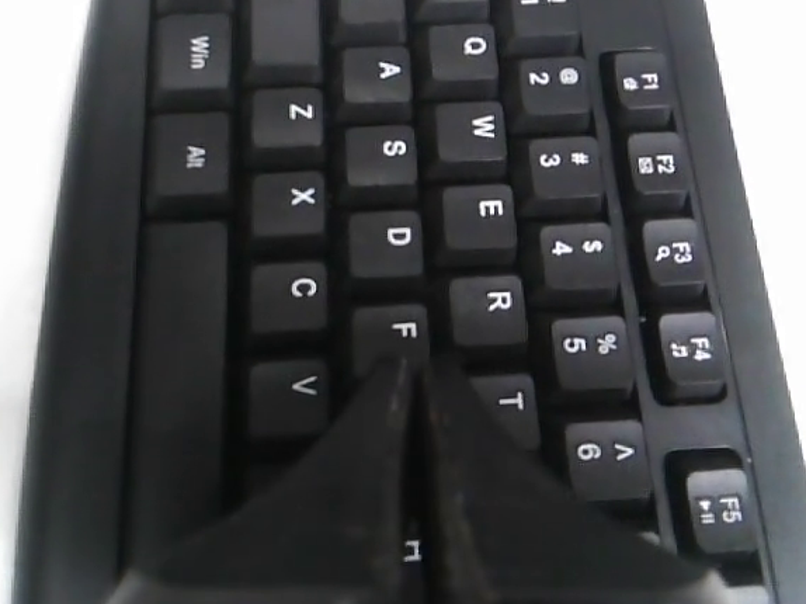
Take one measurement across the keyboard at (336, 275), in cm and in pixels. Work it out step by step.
Actual size ≈ 14.4 cm
Edge pixels: (49, 275), (760, 275)
Size in the image = 760 − 49 = 711 px
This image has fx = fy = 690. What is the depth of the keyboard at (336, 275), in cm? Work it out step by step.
Distance from the camera = focal length × actual size ÷ size in the image = 690 × 14.4 ÷ 711 = 14.0 cm
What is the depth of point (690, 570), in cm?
5.6
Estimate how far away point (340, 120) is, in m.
0.147
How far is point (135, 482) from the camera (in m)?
0.125
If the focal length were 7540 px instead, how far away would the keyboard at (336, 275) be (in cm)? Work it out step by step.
Distance from the camera = focal length × actual size ÷ size in the image = 7540 × 14.4 ÷ 711 = 152.7 cm
